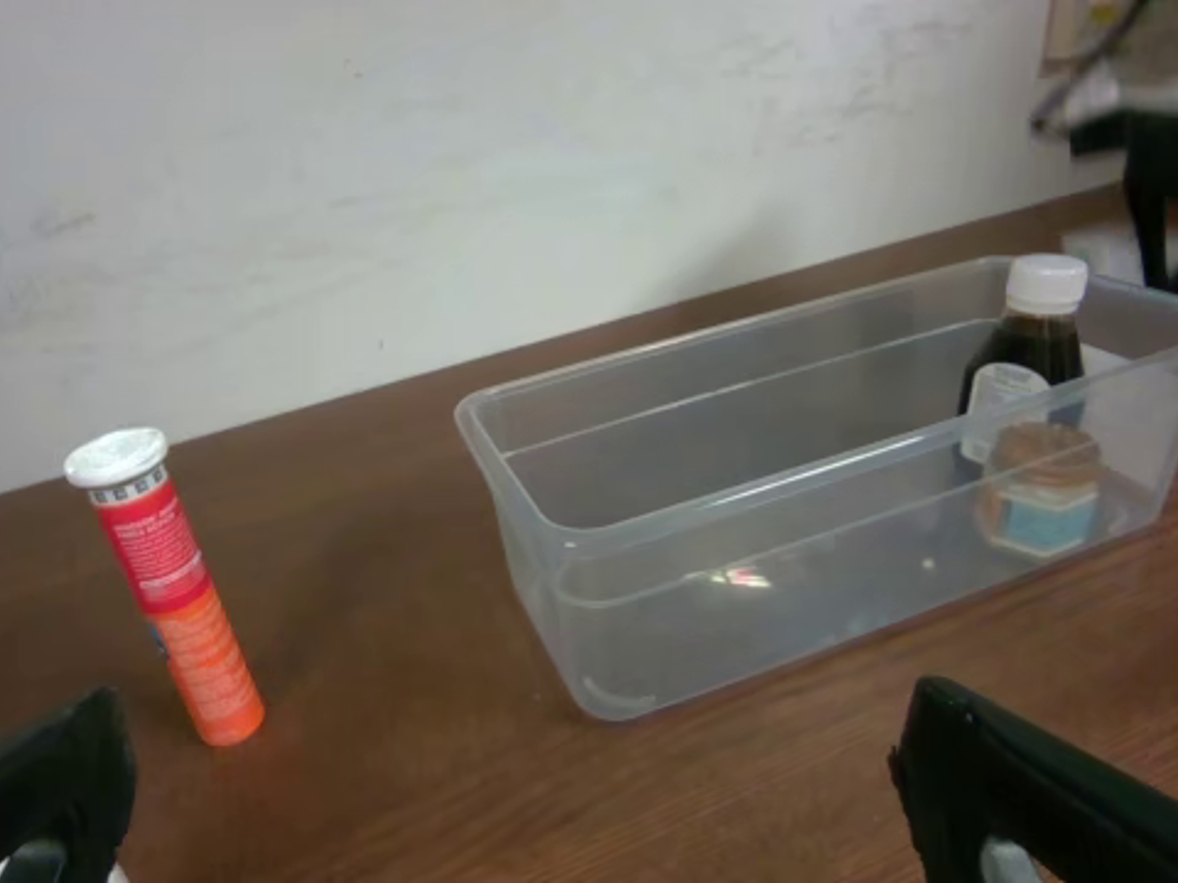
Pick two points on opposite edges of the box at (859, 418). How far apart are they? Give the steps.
True size: about 15.6 cm
Endpoints: (819, 303), (927, 608)
Size in pixels = sqrt((927 - 819)^2 + (608 - 303)^2) = 324 px
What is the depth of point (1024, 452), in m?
0.319
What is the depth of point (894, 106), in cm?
74.2
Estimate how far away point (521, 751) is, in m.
0.310
